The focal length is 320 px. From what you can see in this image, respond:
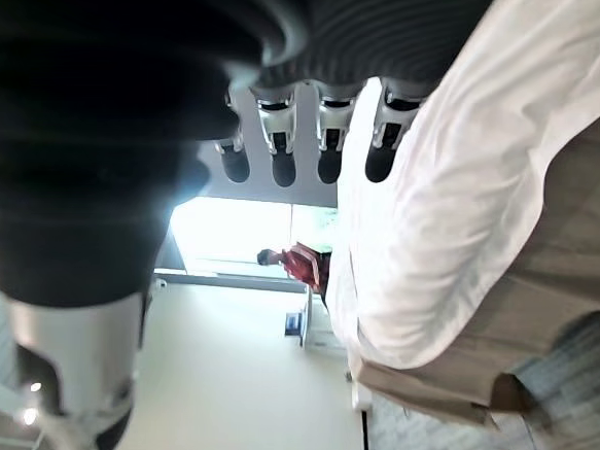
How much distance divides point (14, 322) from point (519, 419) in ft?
4.69

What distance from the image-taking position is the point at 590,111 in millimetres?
318

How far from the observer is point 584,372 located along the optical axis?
877mm

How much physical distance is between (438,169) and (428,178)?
0.077 feet

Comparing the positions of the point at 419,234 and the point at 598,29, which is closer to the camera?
the point at 598,29

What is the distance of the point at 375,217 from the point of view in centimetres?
69.1

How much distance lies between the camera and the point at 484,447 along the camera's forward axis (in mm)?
1262

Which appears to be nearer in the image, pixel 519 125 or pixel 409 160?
pixel 519 125

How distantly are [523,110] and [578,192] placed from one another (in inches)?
6.23

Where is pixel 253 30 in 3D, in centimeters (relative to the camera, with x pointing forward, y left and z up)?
(6.3, 0.9, 3.7)

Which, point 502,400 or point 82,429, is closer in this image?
point 82,429

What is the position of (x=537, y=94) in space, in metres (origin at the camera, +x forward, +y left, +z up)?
(0.347, -0.238, 0.131)

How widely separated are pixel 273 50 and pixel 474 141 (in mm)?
400

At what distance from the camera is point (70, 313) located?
0.220 feet

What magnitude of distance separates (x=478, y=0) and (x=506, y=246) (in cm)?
45.0

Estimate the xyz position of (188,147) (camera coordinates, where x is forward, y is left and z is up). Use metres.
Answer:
(0.067, 0.023, 0.016)

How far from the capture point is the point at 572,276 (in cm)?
52.3

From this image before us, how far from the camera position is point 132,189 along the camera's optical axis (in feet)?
0.20

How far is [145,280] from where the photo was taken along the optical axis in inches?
3.00

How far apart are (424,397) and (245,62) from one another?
3.733ft

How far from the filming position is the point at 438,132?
17.69 inches

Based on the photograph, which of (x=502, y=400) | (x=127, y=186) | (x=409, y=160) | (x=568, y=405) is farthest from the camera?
(x=502, y=400)

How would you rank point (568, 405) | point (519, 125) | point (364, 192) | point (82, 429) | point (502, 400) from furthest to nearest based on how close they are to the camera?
point (502, 400)
point (568, 405)
point (364, 192)
point (519, 125)
point (82, 429)
